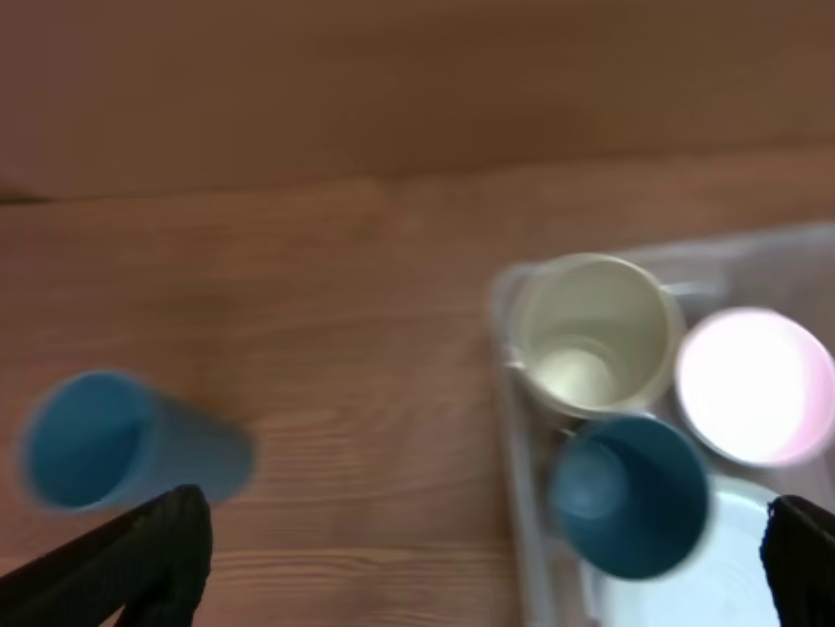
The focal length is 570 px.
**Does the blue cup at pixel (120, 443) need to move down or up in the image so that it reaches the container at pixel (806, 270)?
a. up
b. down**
a

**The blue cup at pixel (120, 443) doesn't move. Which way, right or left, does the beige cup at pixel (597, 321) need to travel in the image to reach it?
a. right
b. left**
b

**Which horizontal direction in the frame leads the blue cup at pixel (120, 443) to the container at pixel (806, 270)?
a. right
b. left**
a

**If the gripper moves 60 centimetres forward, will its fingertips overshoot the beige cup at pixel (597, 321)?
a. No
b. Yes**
b

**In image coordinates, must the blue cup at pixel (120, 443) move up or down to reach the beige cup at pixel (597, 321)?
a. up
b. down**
a

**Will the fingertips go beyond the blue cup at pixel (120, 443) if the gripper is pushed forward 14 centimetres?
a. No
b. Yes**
a

